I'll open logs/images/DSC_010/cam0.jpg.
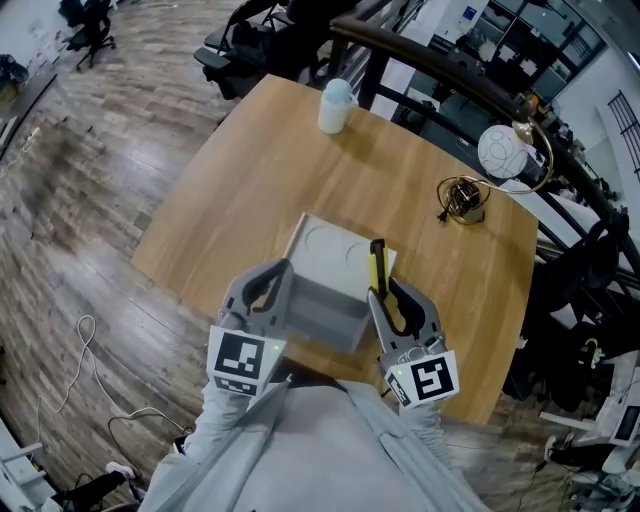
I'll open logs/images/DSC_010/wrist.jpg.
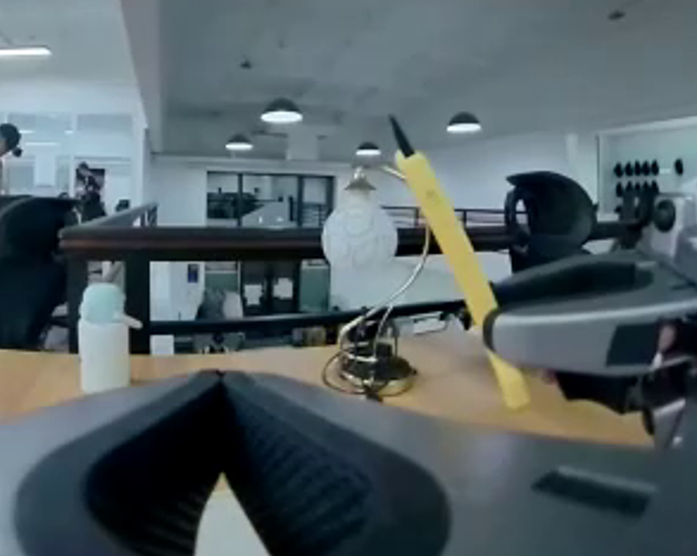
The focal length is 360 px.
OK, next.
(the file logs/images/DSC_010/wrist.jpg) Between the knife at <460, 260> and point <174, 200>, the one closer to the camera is the knife at <460, 260>.
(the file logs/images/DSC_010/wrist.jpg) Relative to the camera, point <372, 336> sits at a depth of 74 cm.
